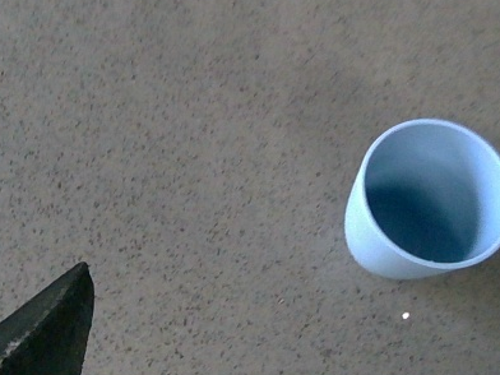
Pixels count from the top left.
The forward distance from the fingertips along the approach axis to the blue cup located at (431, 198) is 19.4 cm.
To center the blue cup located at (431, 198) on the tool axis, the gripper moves 10.5 cm right and 10.5 cm down.
